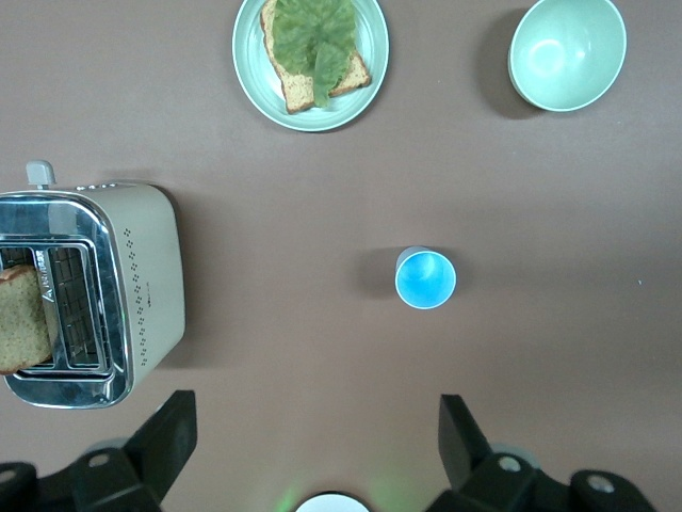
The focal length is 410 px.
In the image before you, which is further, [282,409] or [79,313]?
[282,409]

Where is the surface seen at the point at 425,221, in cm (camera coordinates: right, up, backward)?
(11.7, 5.6, -59.5)

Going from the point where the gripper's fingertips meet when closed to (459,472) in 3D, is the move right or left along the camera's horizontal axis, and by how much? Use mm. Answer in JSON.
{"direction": "right", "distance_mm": 45}

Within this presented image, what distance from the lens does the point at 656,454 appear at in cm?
67.5

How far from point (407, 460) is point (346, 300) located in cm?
29.9

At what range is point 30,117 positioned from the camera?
571mm

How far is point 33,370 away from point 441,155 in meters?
0.57

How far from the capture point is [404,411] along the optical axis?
2.187 feet

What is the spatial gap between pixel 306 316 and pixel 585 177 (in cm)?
44.8

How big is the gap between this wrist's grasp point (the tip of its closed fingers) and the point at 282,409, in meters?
0.55

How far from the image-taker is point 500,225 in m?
0.59

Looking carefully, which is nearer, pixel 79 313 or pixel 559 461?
pixel 79 313

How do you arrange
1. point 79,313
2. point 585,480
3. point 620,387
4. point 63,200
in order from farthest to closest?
point 620,387, point 79,313, point 63,200, point 585,480

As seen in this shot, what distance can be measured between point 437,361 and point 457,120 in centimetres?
35.9

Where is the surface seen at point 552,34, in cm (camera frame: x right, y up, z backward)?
(26.5, 28.8, -52.1)

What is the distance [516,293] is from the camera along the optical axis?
2.022 ft

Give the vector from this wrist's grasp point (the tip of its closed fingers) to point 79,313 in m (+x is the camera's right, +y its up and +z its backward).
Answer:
(-0.292, 0.002, -0.303)

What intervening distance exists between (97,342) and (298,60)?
414 mm

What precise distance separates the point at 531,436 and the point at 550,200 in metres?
0.39

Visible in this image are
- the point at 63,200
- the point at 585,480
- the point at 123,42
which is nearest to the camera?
the point at 585,480

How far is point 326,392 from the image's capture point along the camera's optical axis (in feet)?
2.17

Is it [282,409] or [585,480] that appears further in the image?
[282,409]

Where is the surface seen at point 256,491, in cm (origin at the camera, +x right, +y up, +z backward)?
(-15.2, -39.9, -71.0)

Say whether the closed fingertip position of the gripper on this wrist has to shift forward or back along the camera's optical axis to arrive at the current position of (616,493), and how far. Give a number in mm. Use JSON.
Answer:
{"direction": "back", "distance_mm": 71}

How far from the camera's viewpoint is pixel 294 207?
594mm

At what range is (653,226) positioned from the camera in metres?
0.59

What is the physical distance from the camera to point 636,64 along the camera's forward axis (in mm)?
539
